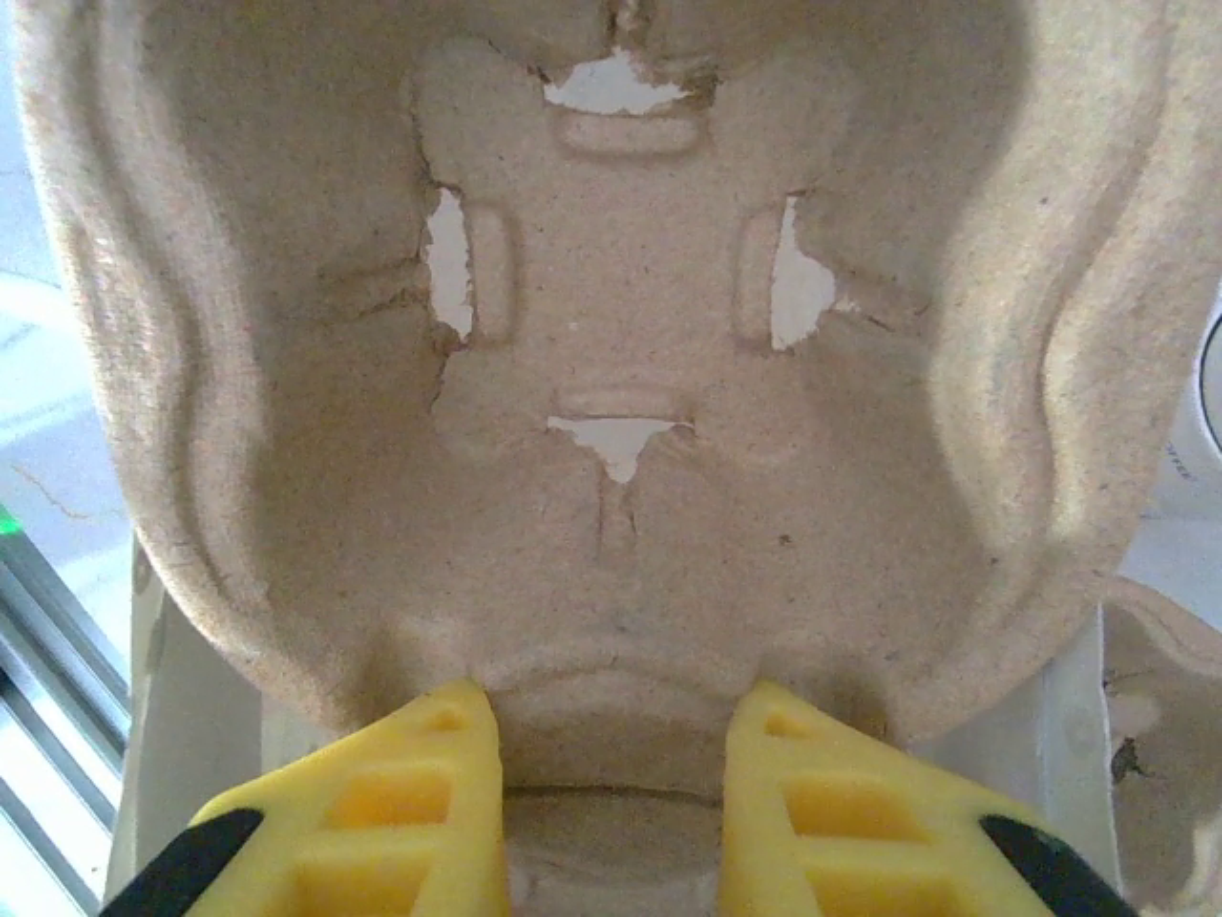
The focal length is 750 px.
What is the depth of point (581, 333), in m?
0.106
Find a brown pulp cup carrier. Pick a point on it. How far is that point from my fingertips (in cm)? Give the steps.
Where the fingertips would meet: pixel (618, 727), depth ≈ 9.4 cm
Brown pulp cup carrier: pixel (611, 346), depth ≈ 10.7 cm
Ahead = object depth − fingertip depth = 10.7 − 9.4 = 1.3 cm
Right of the fingertips ≈ -0.1 cm
Down from the fingertips ≈ -4.9 cm
Distance = √(ahead² + right² + down²) = √(1.3² + (-0.1)² + (-4.9)²) = 5.1 cm
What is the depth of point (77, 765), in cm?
34.2
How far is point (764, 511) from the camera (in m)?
0.103
